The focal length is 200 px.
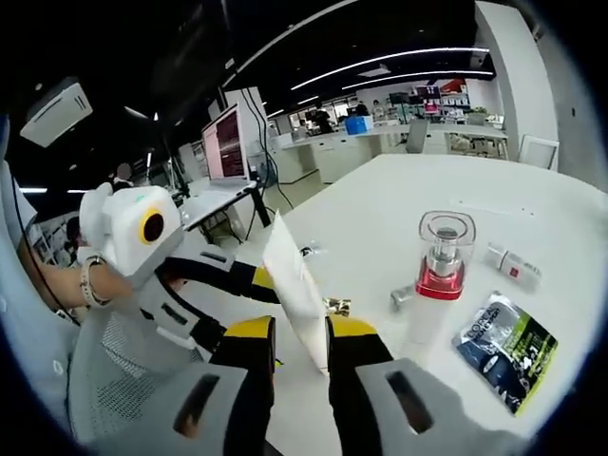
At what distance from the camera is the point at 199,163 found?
15.431 feet

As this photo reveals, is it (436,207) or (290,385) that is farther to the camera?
(436,207)

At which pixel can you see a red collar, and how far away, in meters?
(442, 258), 0.101 meters

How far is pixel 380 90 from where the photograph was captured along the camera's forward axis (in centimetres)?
427.1

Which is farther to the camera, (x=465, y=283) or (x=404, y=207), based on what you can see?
(x=404, y=207)

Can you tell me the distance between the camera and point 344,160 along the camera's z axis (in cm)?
267.7

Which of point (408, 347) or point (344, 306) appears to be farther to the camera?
point (344, 306)

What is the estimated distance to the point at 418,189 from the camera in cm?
51.8

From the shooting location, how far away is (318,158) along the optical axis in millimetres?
2999

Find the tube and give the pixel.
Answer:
(293, 280)

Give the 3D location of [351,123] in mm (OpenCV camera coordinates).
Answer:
(673, -1439, 2425)

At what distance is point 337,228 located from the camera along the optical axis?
46.3cm

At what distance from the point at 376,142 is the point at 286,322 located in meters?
2.985

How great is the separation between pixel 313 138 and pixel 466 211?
3602mm

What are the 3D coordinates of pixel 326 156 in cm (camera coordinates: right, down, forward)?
(36.6, -107.5, 286.4)

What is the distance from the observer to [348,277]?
1.028 ft

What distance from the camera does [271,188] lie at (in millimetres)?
3869

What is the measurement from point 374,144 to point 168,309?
306.0 cm

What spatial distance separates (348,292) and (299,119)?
5493 millimetres
